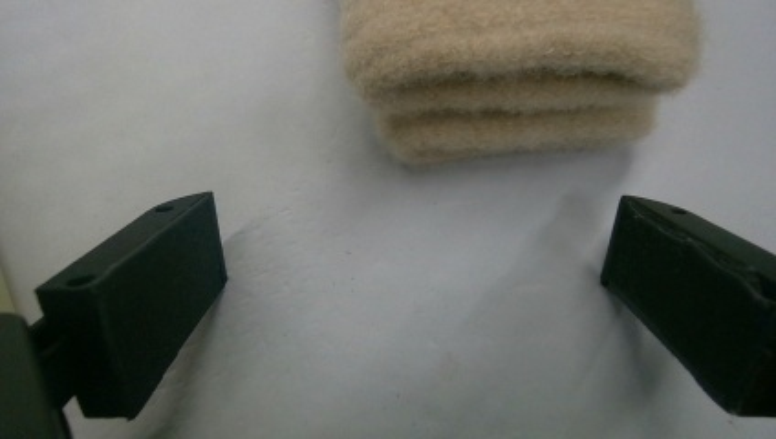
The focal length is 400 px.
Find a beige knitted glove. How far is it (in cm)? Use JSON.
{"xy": [489, 77], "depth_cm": 8.5}
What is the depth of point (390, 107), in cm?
9.0
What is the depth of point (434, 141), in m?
0.10
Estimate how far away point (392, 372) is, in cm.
8.8
